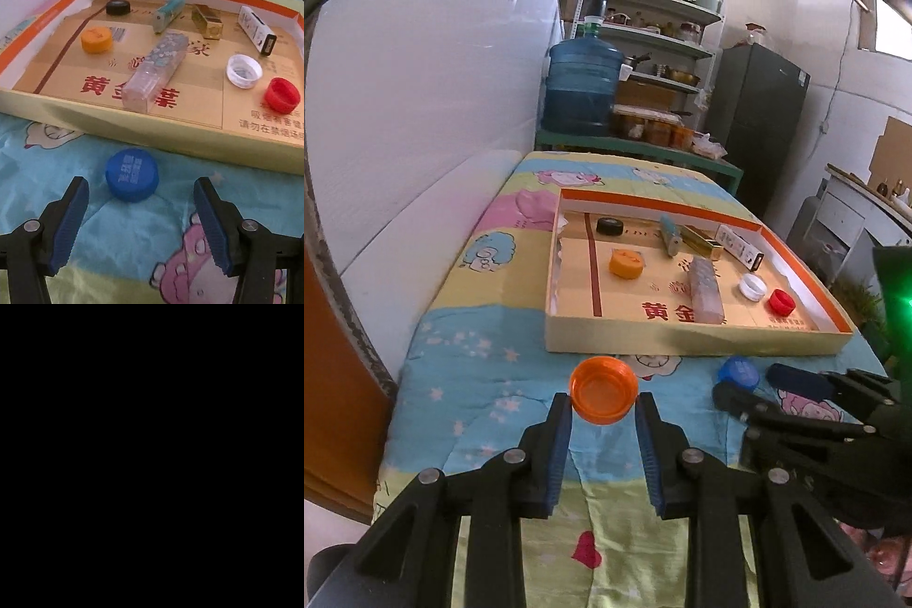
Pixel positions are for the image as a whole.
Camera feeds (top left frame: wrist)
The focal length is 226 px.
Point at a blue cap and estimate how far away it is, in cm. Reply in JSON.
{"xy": [131, 174], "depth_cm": 11.9}
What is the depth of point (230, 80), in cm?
17.3
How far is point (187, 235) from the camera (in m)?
0.110
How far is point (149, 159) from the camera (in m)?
0.124
